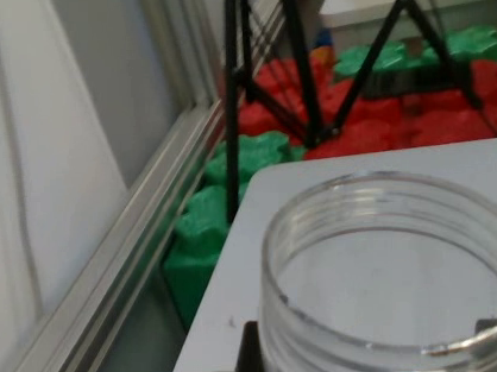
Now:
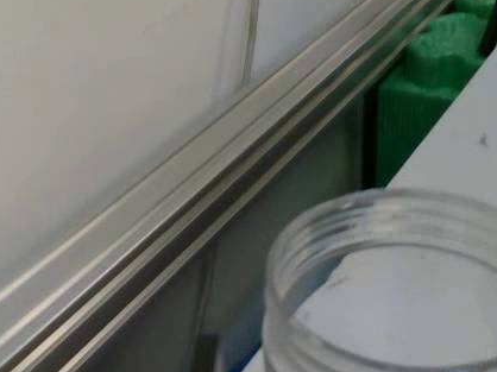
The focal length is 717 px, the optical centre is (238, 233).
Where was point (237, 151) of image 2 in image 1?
out of view
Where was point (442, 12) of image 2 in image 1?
[196, 189]
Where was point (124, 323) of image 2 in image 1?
out of view
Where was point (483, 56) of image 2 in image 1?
[229, 224]
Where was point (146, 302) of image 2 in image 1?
out of view
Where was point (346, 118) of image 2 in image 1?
[150, 288]
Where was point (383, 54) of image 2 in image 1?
[155, 243]
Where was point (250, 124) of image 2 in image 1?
[51, 354]
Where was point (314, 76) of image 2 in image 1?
[98, 290]
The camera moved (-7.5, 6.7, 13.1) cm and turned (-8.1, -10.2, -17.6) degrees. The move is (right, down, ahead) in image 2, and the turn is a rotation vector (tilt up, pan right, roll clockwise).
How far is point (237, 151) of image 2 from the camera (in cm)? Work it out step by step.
In image 1: out of view, so can't triangulate
Depth ≈ 55.8 cm
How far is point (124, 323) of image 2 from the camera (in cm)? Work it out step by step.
In image 1: out of view, so can't triangulate
Depth ≈ 46.9 cm
